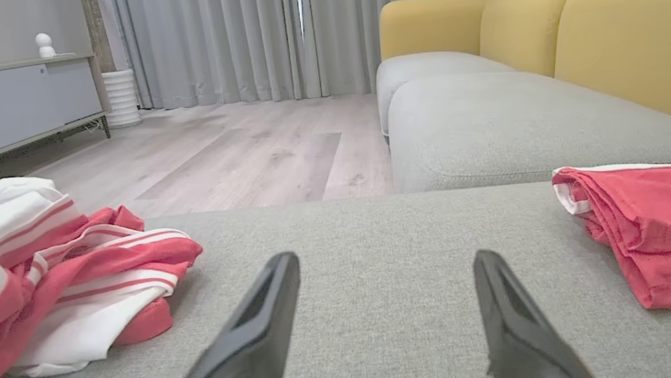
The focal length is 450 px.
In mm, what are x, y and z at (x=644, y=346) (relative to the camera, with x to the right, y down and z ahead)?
(170, 86, 221)

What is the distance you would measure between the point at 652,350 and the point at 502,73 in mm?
1354

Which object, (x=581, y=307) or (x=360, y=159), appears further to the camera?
(x=360, y=159)

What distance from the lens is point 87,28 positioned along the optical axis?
329.1cm

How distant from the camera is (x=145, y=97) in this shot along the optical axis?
152.48 inches

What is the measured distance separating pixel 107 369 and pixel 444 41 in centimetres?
276.9

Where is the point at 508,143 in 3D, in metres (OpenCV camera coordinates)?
(0.284, -0.076, 0.716)

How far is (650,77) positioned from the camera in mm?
993

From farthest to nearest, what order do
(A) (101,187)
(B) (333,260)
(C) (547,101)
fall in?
(A) (101,187), (C) (547,101), (B) (333,260)

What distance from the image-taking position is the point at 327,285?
0.32 metres

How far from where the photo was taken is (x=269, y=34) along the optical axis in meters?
3.65

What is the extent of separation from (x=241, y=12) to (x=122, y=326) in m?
3.68

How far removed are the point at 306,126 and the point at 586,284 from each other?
8.078 feet

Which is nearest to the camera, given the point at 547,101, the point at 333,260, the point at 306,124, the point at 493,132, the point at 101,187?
the point at 333,260

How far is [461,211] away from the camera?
0.42 m

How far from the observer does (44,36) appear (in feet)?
8.92

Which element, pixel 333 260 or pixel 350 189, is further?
pixel 350 189

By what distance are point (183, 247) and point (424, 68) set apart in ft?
5.61

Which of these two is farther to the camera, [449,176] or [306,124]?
[306,124]

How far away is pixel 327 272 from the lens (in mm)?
337

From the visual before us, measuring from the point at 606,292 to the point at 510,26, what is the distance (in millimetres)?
2077

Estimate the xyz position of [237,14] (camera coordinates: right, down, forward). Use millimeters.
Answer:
(-738, -1331, 3636)

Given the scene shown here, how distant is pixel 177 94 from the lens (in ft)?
12.61
